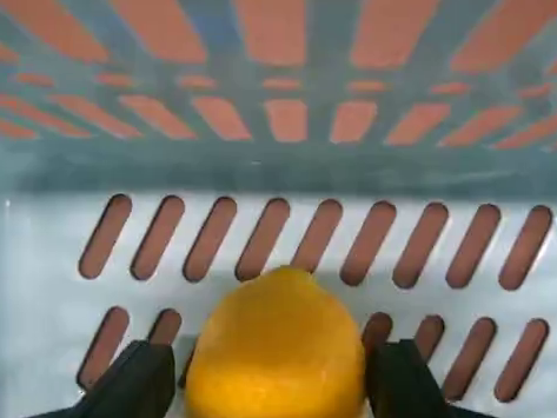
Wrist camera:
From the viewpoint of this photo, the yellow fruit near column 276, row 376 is 12.3 centimeters away.
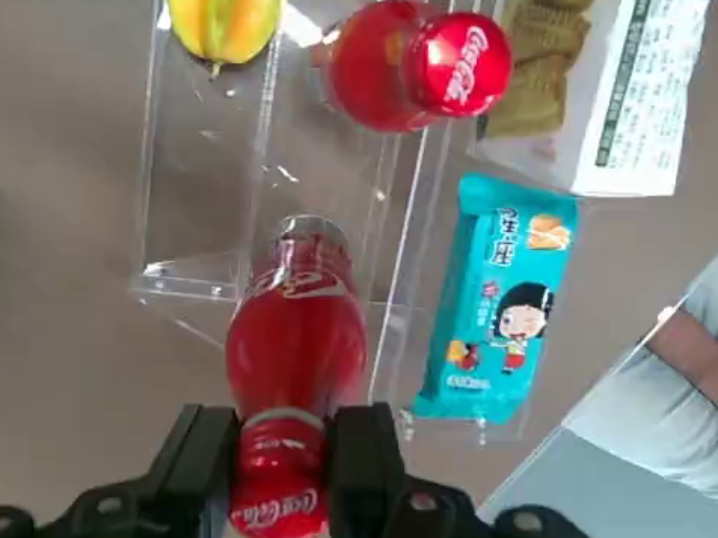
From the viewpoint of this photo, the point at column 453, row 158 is 42.7 centimeters away.
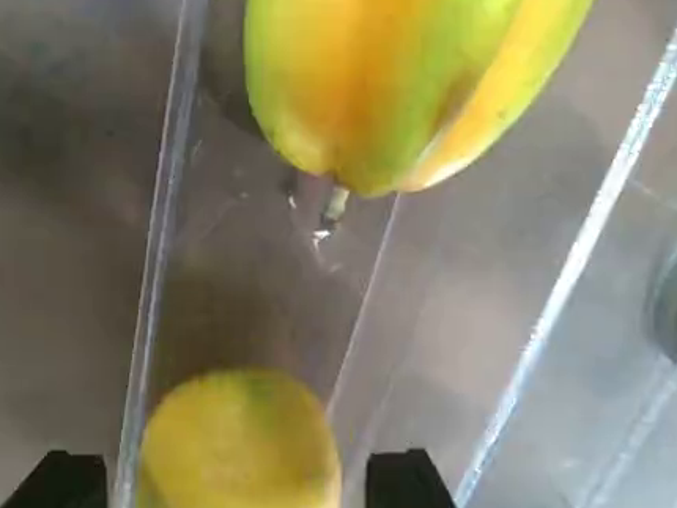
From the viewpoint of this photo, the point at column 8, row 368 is 17.6 centimeters away.
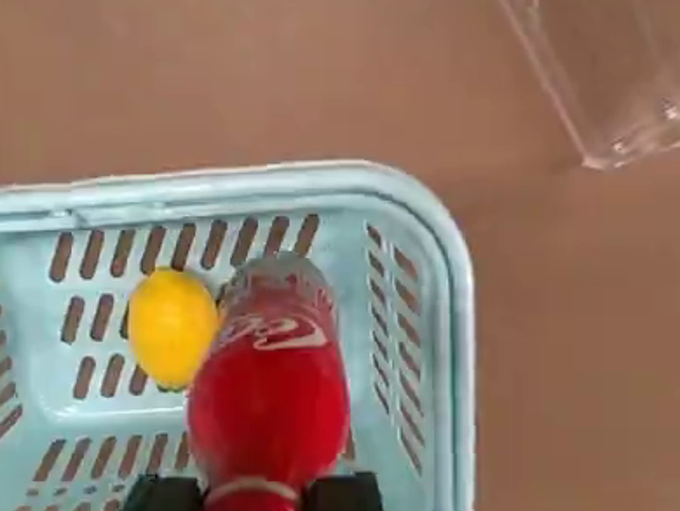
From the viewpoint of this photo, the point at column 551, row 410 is 53.0 centimeters away.
